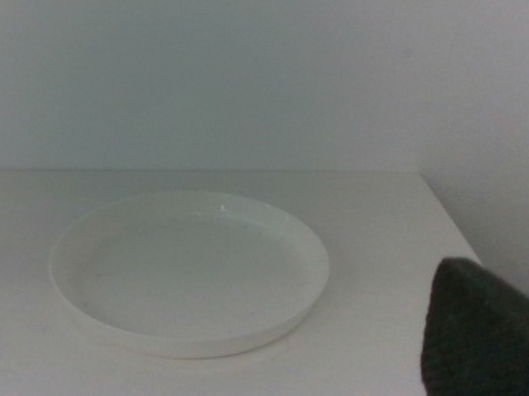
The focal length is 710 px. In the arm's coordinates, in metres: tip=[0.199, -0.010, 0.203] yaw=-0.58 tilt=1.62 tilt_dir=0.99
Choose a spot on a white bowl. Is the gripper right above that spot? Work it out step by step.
White bowl: pixel (190, 271)
Spot straight below the gripper: below the picture
Gap right in the picture ≈ 0.005 m
Gap up in the picture ≈ 0.343 m
Picture right, in the arm's axes = (cos(yaw), sin(yaw)) = (cos(-0.58), sin(-0.58)) = (0.836, -0.548)
Picture up, in the arm's axes = (-sin(yaw), cos(yaw)) = (0.548, 0.836)
Move = gap right × picture right + gap up × picture up = 0.005 × (0.836, -0.548) + 0.343 × (0.548, 0.836) = (0.192, 0.284) m
Target = tip + move = (0.199, -0.010) + (0.192, 0.284) = (0.391, 0.274) m
Length of the move = √(0.192² + 0.284²) = 0.343 m
Lined up (within 0.02 m)? 0.343 ≥ 0.02, so no
